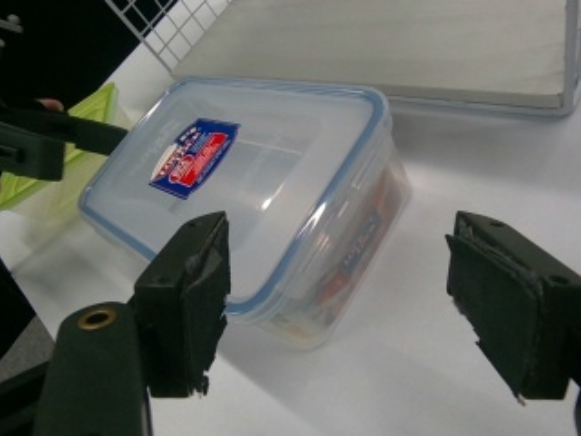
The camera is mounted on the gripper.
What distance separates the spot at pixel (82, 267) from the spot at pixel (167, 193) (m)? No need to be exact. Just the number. 0.19
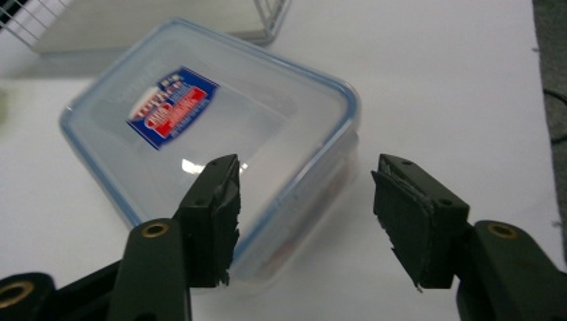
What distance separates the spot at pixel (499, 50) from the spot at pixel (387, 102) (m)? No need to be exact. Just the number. 0.09
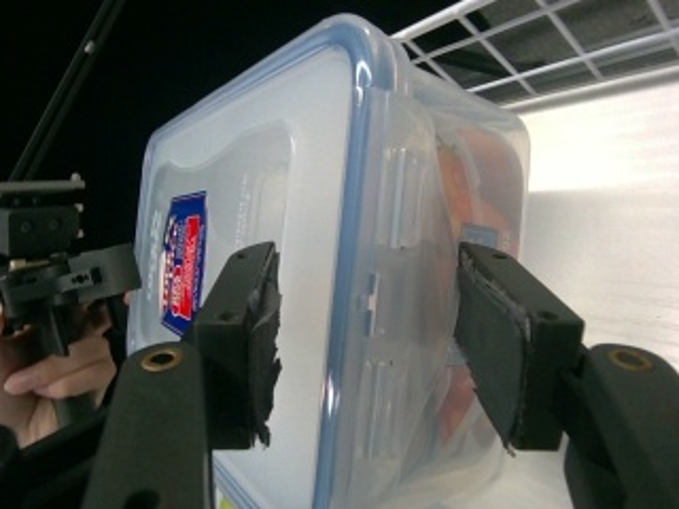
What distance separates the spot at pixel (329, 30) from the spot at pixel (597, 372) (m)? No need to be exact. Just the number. 0.10
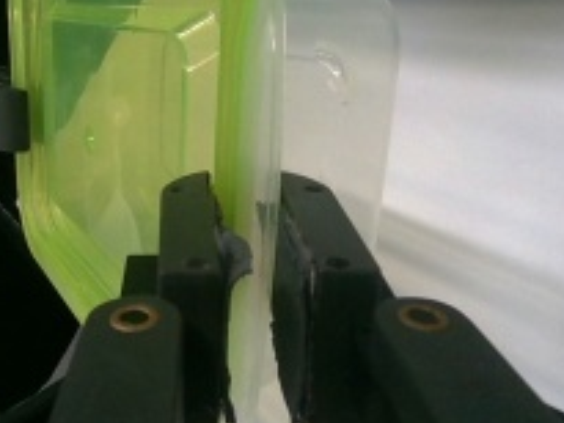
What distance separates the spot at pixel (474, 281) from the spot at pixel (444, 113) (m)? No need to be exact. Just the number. 0.07
